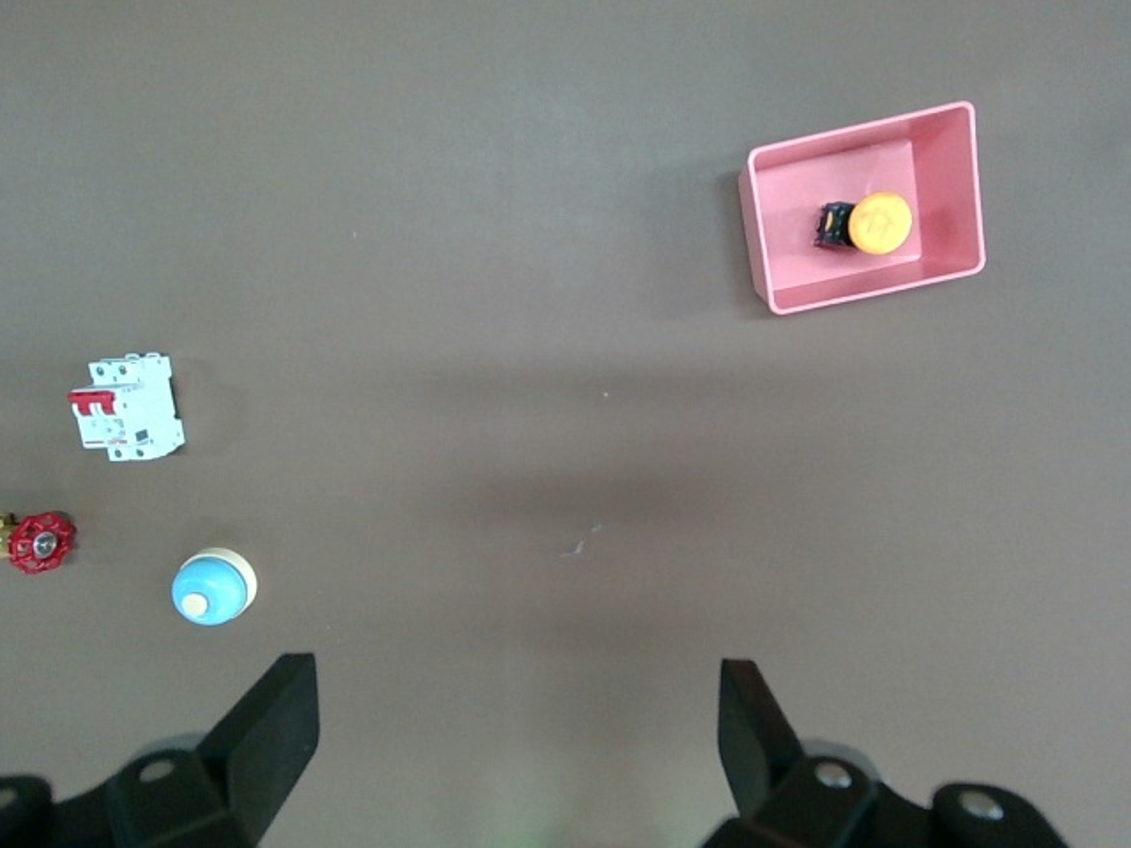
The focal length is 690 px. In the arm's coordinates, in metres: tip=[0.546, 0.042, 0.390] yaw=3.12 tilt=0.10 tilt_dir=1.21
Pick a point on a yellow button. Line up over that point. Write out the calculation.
Yellow button: at (879, 223)
Going straight down, the gripper lands at: (567, 397)
Offset right in the picture ≈ 0.203 m
Offset up in the picture ≈ 0.126 m
Picture right, in the arm's axes = (cos(yaw), sin(yaw)) = (cos(3.12), sin(3.12)) = (-1.000, 0.022)
Picture up, in the arm's axes = (-sin(yaw), cos(yaw)) = (-0.022, -1.000)
Move = offset right × picture right + offset up × picture up = 0.203 × (-1.000, 0.022) + 0.126 × (-0.022, -1.000) = (-0.206, -0.122) m
Target = tip + move = (0.546, 0.042) + (-0.206, -0.122) = (0.340, -0.080) m
Distance to move = √((-0.206)² + (-0.122)²) = 0.239 m
Lined up to begin with (within 0.02 m)? 0.239 ≥ 0.02, so no
